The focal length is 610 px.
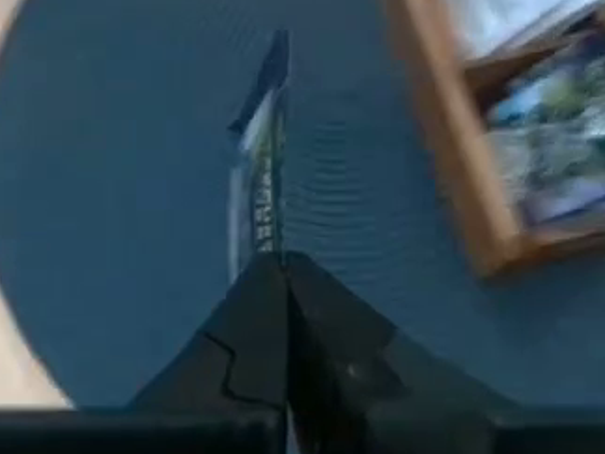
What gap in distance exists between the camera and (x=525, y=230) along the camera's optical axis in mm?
239

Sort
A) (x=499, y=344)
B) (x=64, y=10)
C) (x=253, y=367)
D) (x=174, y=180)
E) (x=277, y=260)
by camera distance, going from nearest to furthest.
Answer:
(x=253, y=367)
(x=277, y=260)
(x=499, y=344)
(x=174, y=180)
(x=64, y=10)

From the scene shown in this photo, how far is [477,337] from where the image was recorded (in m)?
0.276

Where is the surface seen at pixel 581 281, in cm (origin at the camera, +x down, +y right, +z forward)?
(2.3, 12.1, 28.3)

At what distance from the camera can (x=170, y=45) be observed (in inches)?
12.51

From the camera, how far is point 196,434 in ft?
0.114

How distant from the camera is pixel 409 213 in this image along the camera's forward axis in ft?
0.955

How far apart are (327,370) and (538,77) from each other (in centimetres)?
22.1

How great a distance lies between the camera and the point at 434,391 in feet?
0.211

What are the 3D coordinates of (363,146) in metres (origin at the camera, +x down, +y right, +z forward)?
(-0.040, 0.029, 0.301)

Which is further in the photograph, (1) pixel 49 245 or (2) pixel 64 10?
(2) pixel 64 10

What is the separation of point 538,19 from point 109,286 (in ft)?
0.721

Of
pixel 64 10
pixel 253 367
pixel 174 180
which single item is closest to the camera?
pixel 253 367

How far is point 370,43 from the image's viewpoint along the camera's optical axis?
1.036 feet

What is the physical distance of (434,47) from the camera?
0.261 meters

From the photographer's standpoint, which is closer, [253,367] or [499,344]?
[253,367]

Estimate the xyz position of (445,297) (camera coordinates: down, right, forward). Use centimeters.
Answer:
(3.1, 6.2, 28.1)

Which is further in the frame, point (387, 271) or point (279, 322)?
point (387, 271)

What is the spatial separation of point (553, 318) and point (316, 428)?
0.222m

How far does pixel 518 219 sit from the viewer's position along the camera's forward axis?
0.806 feet

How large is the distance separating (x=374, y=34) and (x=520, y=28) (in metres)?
0.083

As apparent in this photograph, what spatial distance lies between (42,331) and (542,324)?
0.225m

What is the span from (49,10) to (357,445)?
332mm
